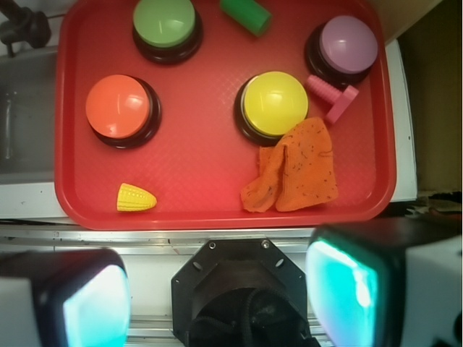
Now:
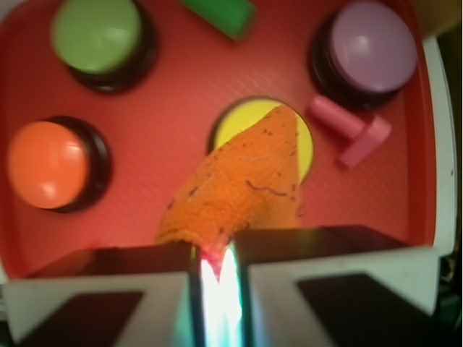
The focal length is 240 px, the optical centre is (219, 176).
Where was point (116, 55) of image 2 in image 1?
[178, 35]
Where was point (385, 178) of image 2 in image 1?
[358, 137]
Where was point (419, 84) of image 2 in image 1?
[380, 72]
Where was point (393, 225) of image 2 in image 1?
[365, 172]
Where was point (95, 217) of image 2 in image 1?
[145, 154]
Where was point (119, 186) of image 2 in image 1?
[166, 132]
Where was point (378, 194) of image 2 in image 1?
[354, 148]
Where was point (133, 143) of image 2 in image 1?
[179, 101]
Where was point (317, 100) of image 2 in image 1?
[311, 78]
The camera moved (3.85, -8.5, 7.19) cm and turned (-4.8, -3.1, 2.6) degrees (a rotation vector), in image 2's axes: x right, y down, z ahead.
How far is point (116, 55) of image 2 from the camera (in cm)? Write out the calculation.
Same point in image 1: (178, 35)
Lens distortion: too large to triangulate
Depth ≈ 17.9 cm
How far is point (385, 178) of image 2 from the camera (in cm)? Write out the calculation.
Same point in image 1: (358, 137)
Lens distortion: too large to triangulate
Depth ≈ 21.1 cm
